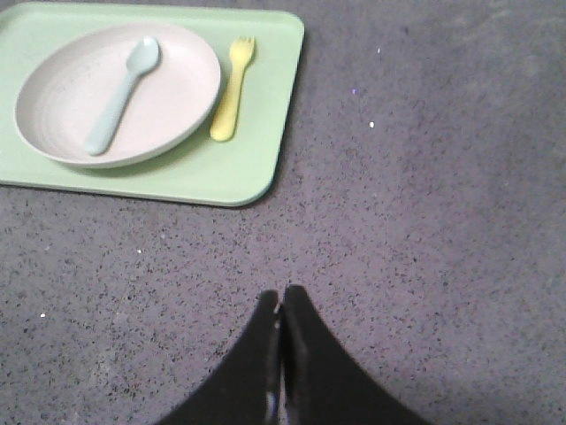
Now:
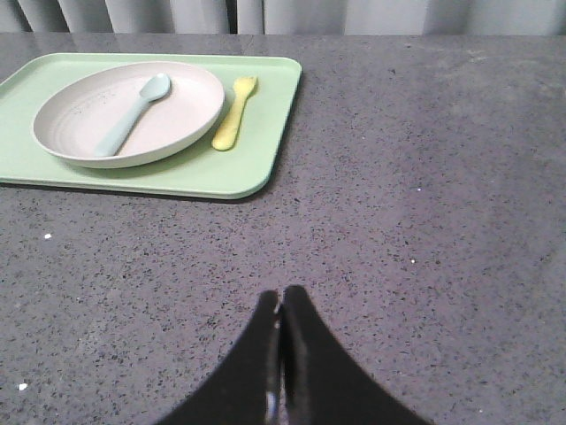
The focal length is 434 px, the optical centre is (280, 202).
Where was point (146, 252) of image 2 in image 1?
[149, 269]
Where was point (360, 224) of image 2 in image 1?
[367, 236]
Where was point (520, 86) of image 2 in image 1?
[544, 55]
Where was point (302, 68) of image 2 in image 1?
[305, 26]
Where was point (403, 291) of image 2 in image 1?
[410, 318]
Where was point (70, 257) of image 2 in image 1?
[72, 274]
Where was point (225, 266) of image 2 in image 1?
[231, 287]
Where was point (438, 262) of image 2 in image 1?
[445, 284]
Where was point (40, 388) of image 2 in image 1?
[57, 423]
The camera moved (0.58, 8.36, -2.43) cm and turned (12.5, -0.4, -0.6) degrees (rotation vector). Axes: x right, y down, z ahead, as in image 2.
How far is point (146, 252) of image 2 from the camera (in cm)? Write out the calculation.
Same point in image 1: (149, 269)
Lens distortion: small
Corrected for the turn = (149, 269) rotated by (-12.5, 0.4, 0.6) degrees = (143, 369)
Disparity in y = 369 - 252 = 117 px
Pixels from centre = 369 - 202 = 167 px
Depth = (focal length × move down - pixels from centre × move ahead) / disparity = (434 × 8.36 - 167 × (-2.43)) / 117 = (3628.24 - (-405.81)) / 117 = 4034.05 / 117 = 34.5 cm
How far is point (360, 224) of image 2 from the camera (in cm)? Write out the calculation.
Same point in image 1: (367, 236)
Lens distortion: small
Corrected for the turn = (367, 236) rotated by (-12.5, 0.4, 0.6) degrees = (373, 336)
Disparity in y = 336 - 224 = 112 px
Pixels from centre = 336 - 202 = 134 px
Depth = (focal length × move down - pixels from centre × move ahead) / disparity = (434 × 8.36 - 134 × (-2.43)) / 112 = (3628.24 - (-325.62)) / 112 = 3953.86 / 112 = 35.3 cm
